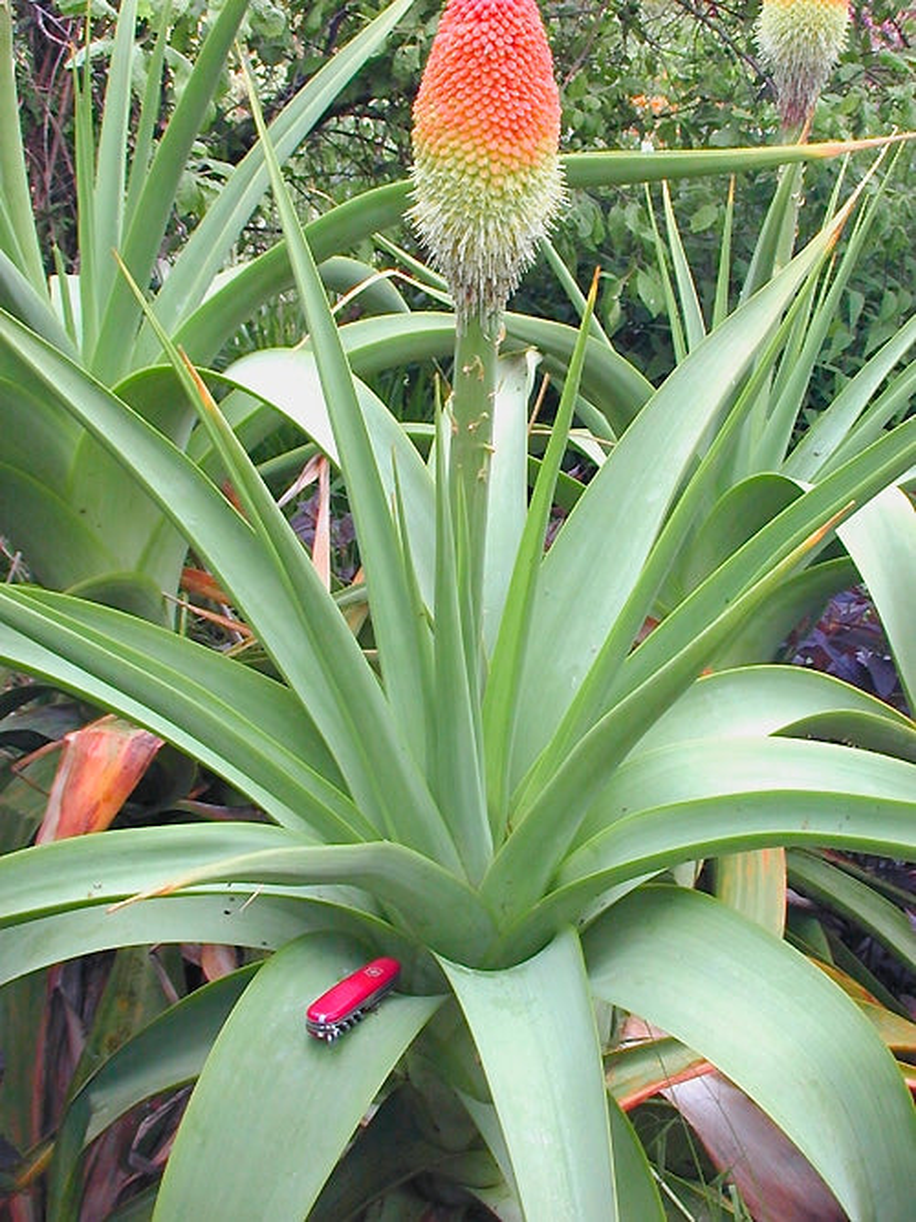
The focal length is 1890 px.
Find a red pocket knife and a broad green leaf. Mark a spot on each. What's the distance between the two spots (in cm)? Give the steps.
Red pocket knife: pixel (352, 999), depth ~ 137.5 cm
Broad green leaf: pixel (361, 497), depth ~ 151.4 cm
Offset in the image plane ~ 37.3 cm
Depth offset = 151.4 - 137.5 = 13.9 cm
Total distance = sqrt(offset in the image plane**2 + depth offset**2) = sqrt(37.3**2 + 13.9**2) = 39.8 cm
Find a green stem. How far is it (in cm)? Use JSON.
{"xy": [471, 451], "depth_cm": 144.6}
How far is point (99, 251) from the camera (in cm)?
204.9
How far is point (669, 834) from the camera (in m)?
1.42
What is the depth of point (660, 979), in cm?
140.1
